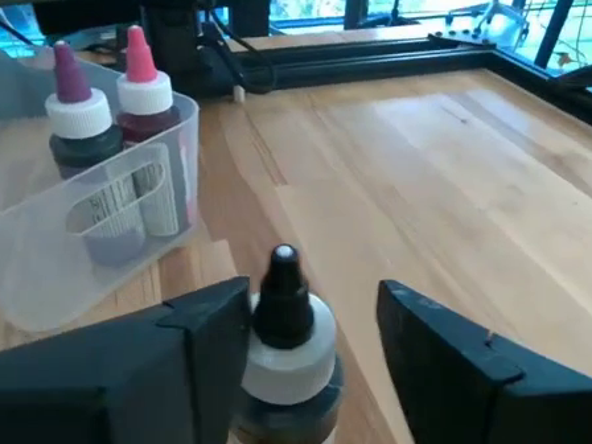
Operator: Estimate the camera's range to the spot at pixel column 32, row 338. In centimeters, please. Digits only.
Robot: 21.1
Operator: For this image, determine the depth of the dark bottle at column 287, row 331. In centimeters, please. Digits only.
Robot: 9.5
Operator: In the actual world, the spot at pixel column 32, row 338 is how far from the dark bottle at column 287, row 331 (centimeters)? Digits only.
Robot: 17.9
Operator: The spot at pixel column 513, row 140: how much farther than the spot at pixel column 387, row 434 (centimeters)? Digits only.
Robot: 20.5
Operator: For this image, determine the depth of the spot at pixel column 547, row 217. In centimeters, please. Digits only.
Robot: 30.4
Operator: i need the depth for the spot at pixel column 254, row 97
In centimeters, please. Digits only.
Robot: 44.3
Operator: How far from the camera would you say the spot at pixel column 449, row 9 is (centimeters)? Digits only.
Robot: 342.2
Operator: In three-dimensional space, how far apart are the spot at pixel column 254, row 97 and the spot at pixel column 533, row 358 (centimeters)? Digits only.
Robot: 41.2
